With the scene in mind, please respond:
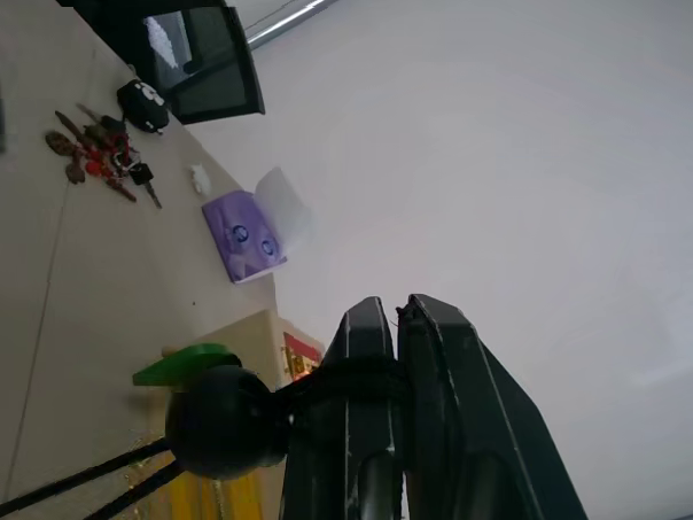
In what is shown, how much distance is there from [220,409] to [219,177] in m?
0.66

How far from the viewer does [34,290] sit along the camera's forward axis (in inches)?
12.57

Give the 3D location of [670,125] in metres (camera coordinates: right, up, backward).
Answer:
(0.583, 0.242, -0.817)

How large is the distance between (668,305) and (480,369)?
90.3 centimetres

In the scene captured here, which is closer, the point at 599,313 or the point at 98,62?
the point at 98,62

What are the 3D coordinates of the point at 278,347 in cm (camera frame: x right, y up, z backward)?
(-5.5, -7.1, -36.8)

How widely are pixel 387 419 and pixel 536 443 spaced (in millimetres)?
20

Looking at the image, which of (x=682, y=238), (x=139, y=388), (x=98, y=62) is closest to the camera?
(x=139, y=388)

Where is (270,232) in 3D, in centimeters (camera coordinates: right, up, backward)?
(-10.1, 3.6, -60.7)

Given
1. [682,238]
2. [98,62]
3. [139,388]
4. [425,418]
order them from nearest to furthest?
[425,418], [139,388], [98,62], [682,238]

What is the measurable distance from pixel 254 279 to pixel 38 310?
1.180ft

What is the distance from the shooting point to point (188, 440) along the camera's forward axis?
7.8 centimetres

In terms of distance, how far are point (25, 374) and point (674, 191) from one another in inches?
37.86

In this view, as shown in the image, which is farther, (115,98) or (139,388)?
(115,98)

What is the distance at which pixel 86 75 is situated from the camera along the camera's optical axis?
482 mm

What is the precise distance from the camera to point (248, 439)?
0.255 feet

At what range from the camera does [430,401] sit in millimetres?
67

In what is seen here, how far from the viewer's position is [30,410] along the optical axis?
28.2cm

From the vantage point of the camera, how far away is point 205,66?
0.91 metres

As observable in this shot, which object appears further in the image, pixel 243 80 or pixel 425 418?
pixel 243 80

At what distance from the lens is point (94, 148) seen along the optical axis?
17.12 inches

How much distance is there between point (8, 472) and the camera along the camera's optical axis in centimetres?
25.7

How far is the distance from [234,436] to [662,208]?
0.94 meters
